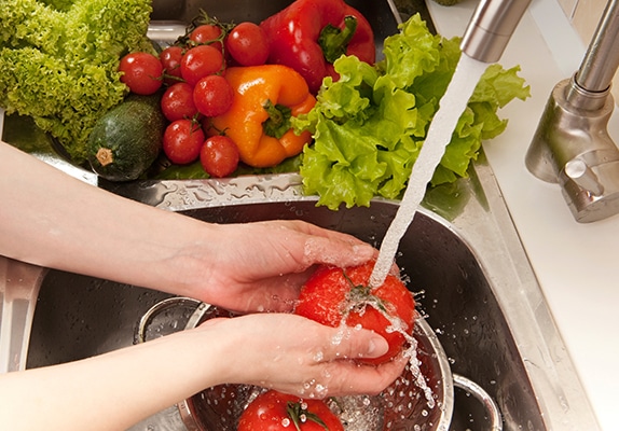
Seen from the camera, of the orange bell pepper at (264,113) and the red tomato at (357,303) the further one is the orange bell pepper.
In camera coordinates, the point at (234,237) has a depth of 0.857 m.
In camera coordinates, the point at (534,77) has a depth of 0.986 m.
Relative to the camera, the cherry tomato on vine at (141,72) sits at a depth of 0.936 m.
